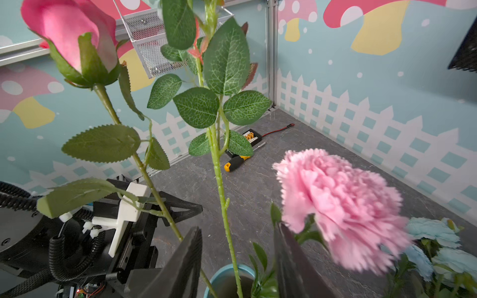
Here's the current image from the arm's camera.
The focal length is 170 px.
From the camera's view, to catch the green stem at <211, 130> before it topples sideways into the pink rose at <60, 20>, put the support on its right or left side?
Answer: Left.
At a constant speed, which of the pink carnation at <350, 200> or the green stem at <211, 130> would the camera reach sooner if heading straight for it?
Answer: The pink carnation.
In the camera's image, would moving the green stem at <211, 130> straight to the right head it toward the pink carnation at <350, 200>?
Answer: Yes.
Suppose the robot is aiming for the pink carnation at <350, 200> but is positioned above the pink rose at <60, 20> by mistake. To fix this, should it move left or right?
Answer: Right.
